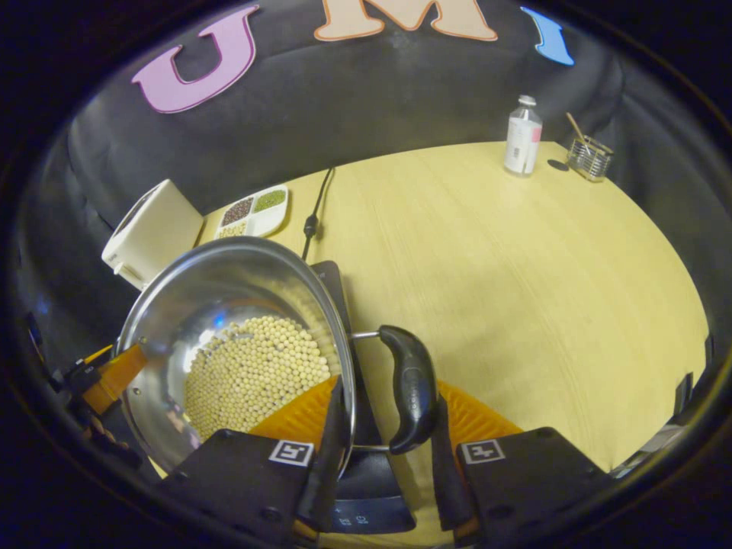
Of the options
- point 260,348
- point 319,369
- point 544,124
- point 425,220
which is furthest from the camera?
point 544,124

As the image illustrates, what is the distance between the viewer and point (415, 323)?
257mm

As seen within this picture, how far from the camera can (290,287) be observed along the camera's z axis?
18.2cm

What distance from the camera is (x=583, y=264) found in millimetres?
242

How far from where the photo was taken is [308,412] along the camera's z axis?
96 millimetres

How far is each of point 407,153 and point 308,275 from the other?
45.7cm

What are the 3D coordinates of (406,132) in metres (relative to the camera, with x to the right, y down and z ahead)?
(0.080, -0.343, 0.432)

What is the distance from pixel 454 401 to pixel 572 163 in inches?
24.18

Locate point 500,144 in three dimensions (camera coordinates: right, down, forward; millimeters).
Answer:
(324, -370, 455)

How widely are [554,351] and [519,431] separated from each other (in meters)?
0.191

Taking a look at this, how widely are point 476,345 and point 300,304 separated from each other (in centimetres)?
18.0

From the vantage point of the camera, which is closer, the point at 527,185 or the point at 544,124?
the point at 527,185

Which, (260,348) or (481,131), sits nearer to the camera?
(260,348)

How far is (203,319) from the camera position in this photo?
0.226 m

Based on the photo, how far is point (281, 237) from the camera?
1.244ft

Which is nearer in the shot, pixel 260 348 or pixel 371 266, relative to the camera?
pixel 260 348

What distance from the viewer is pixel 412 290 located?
0.282 meters

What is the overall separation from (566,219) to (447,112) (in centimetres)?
34.2

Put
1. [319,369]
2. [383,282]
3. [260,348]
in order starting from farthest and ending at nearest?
1. [383,282]
2. [260,348]
3. [319,369]

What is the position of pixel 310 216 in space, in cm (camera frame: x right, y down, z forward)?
(-8.3, -9.7, 35.0)

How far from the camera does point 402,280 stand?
0.959ft

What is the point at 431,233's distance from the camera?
1.072 feet

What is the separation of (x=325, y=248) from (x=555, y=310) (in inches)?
12.57
